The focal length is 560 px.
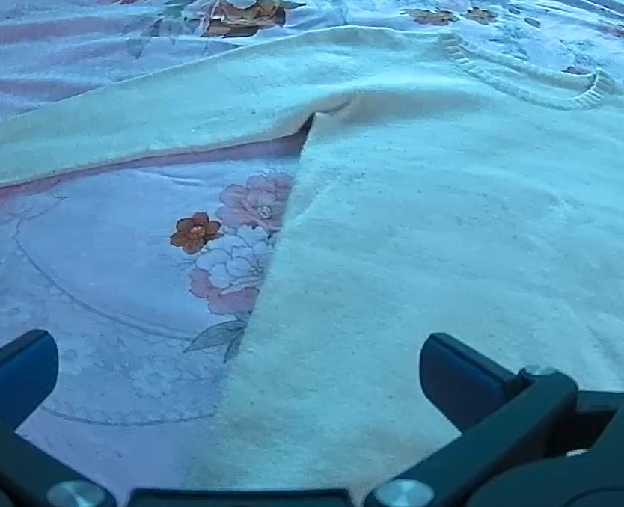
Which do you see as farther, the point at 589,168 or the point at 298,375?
the point at 589,168

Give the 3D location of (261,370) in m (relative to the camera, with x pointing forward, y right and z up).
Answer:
(0.285, -0.025, -0.061)

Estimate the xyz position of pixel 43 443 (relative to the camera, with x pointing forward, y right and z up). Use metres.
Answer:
(0.243, -0.130, -0.098)

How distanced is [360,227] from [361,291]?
0.049 m

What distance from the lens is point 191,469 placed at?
246mm

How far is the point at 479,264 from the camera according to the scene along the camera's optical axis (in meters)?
0.341

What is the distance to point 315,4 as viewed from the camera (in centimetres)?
56.8

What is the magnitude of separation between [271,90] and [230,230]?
0.164 metres

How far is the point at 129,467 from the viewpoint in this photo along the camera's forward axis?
243mm

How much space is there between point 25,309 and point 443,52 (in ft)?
1.412

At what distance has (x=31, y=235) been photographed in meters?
0.340

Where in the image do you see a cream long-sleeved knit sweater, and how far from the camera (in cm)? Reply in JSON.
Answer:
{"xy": [494, 220], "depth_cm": 36.5}

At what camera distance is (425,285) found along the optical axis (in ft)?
1.074

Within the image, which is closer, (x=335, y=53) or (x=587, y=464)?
(x=587, y=464)

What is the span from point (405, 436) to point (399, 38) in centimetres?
39.4

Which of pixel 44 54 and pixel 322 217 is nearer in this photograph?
pixel 322 217

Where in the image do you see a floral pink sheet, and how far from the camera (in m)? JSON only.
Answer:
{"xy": [77, 265], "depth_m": 0.325}

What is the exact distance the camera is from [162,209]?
0.362 meters

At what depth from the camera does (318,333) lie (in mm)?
302
